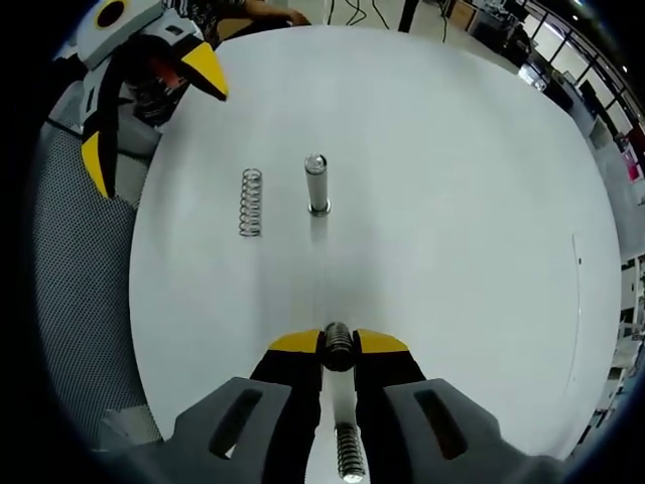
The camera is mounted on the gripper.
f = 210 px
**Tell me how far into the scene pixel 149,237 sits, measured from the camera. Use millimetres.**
151 millimetres

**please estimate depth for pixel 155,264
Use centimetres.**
14.5 centimetres

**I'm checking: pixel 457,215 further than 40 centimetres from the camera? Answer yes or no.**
no

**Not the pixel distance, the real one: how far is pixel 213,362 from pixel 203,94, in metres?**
0.316 metres

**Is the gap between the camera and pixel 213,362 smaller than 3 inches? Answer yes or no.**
no

